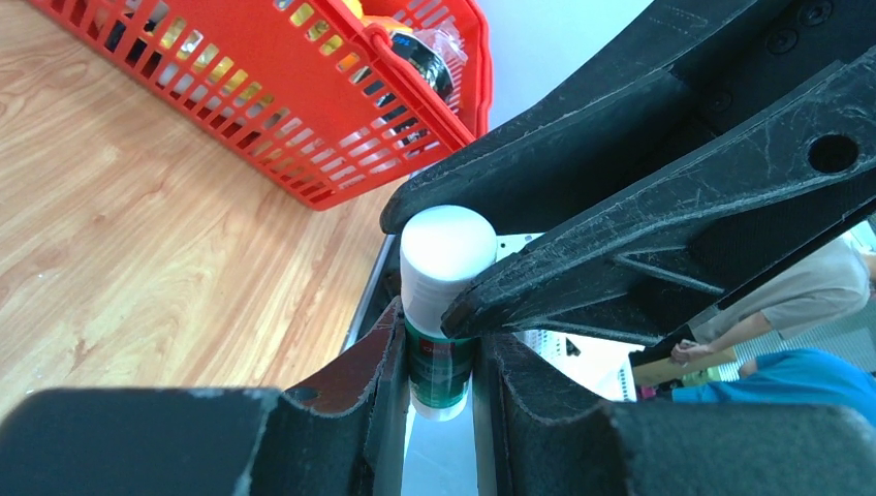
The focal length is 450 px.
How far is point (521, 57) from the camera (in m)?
0.726
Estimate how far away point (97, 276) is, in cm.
35.1
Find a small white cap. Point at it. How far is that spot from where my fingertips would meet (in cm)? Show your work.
Where the fingertips would meet: pixel (441, 304), depth ≈ 14.9 cm
Small white cap: pixel (448, 235), depth ≈ 9.0 cm
Forward = object depth − fingertip depth = 9.0 − 14.9 = -5.9 cm
Right of the fingertips ≈ 0.2 cm
Down from the fingertips ≈ -2.1 cm
Straight-line distance = √(forward² + right² + down²) = √((-5.9)² + 0.2² + (-2.1)²) = 6.3 cm
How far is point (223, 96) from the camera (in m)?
0.430
